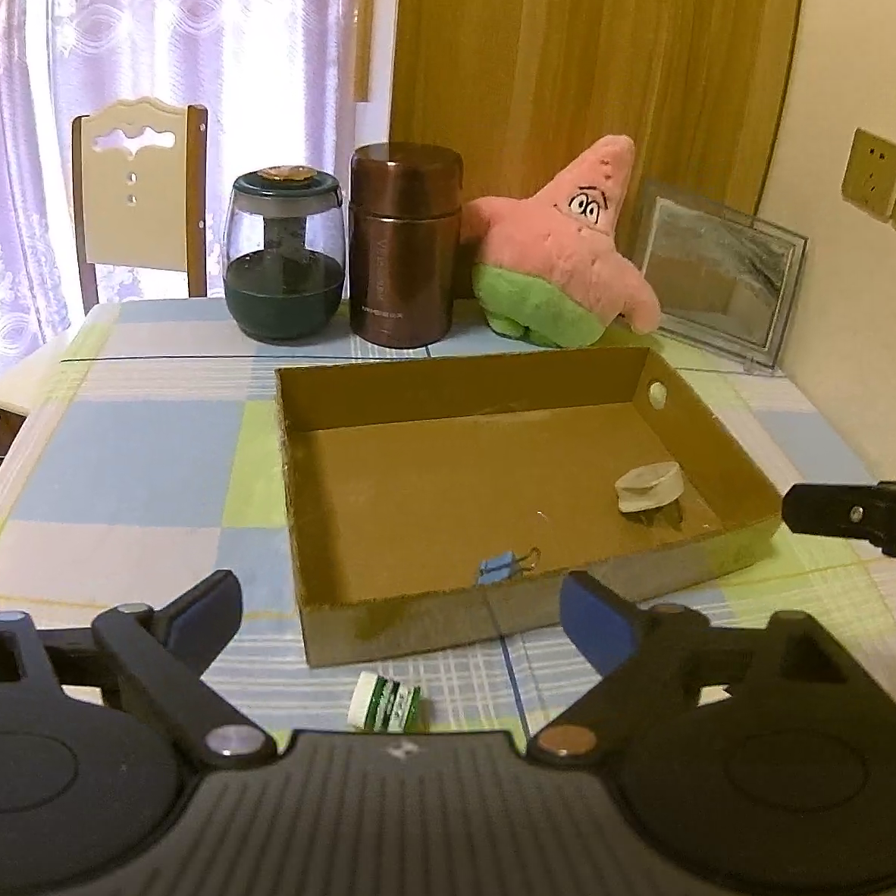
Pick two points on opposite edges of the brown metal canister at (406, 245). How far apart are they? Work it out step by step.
Actual size ~ 10.3 cm
Endpoints: (349, 242), (456, 248)
Size in the image = sqrt((456 - 349)**2 + (248 - 242)**2) = 107 px
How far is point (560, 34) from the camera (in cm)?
46.4
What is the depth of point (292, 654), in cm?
30.5
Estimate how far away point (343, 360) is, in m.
0.546
